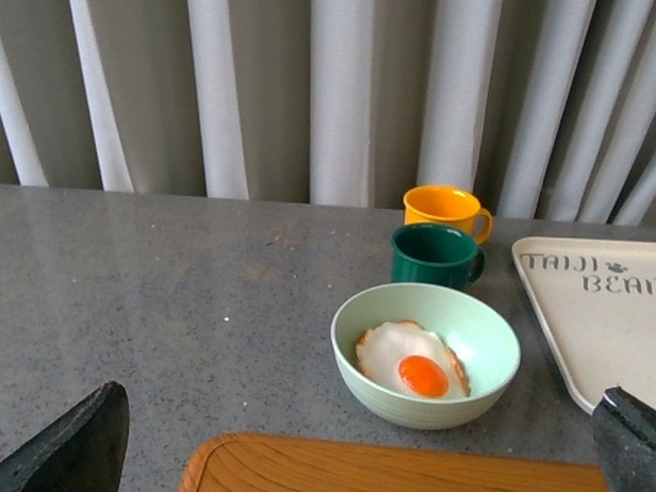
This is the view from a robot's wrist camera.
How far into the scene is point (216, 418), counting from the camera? From the lens, point (216, 418) is about 394 mm away.
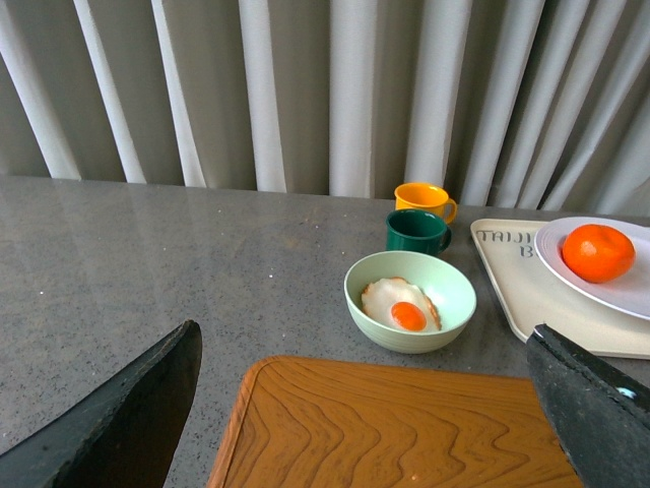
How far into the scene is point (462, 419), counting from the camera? From the lens, point (462, 419) is about 324 mm away.
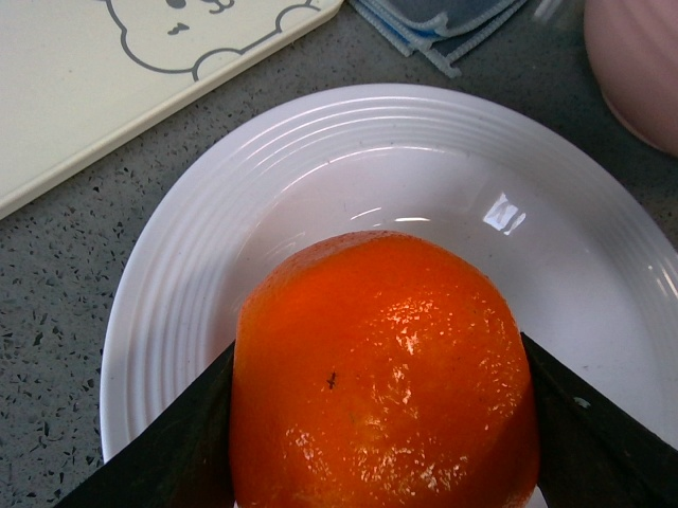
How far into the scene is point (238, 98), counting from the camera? From the lens, point (238, 98) is about 203 mm away.
